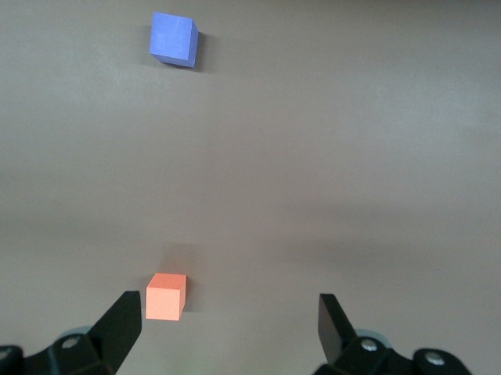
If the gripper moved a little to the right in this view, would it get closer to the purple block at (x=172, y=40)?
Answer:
No
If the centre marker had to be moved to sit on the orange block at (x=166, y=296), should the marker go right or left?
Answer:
Left
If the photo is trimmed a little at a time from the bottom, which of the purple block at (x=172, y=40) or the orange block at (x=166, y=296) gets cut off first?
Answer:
The orange block
